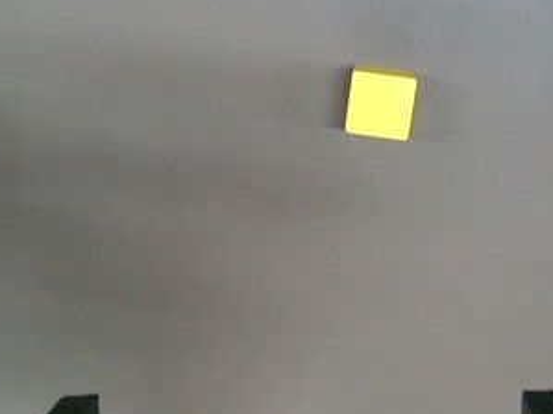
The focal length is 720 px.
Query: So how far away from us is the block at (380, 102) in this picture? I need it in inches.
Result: 21.2
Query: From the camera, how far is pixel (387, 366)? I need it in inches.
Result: 25.8
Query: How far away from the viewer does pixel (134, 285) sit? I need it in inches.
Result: 26.2
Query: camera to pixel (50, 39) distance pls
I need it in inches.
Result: 23.9
